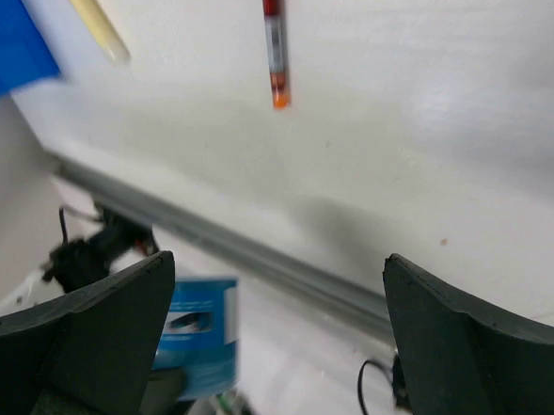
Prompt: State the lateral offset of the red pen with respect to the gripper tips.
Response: Left 0.5 cm.

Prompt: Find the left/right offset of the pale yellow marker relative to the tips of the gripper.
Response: Left 17.5 cm.

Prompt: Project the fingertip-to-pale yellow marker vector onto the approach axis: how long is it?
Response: Approximately 26.8 cm.

